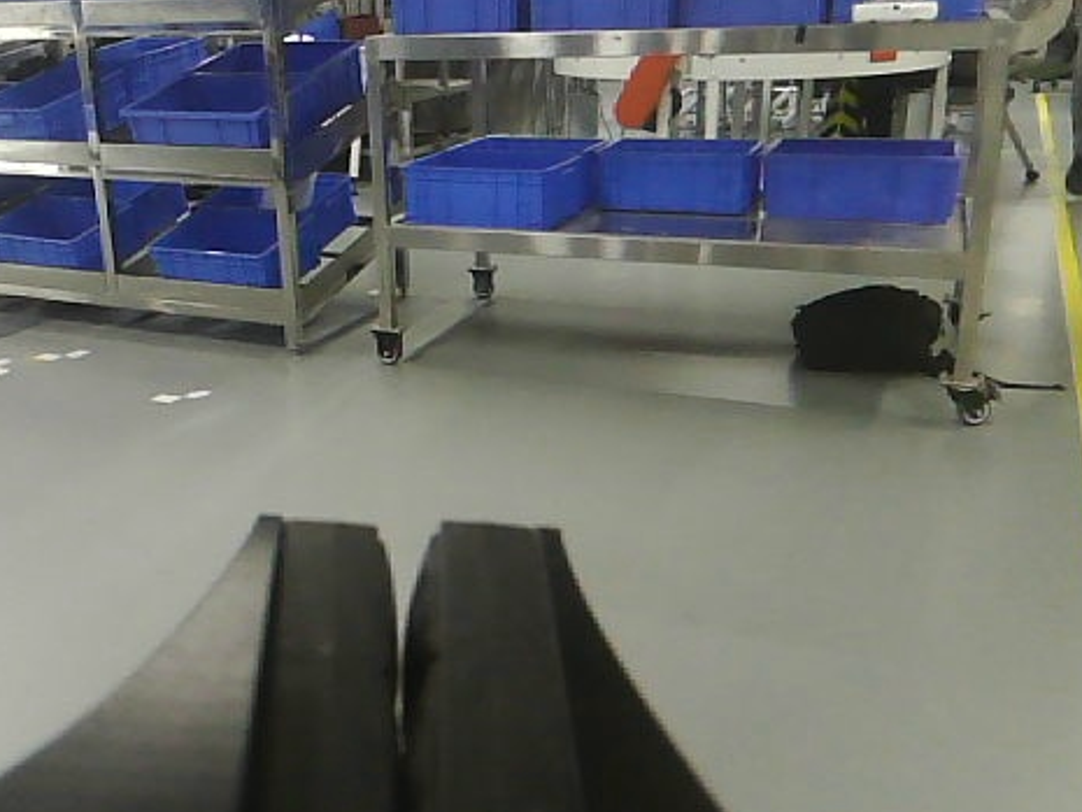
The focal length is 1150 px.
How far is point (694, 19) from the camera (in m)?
2.616
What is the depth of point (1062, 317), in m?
3.074
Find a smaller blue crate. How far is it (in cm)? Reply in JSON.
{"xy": [494, 180], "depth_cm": 281.6}
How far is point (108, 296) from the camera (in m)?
3.304
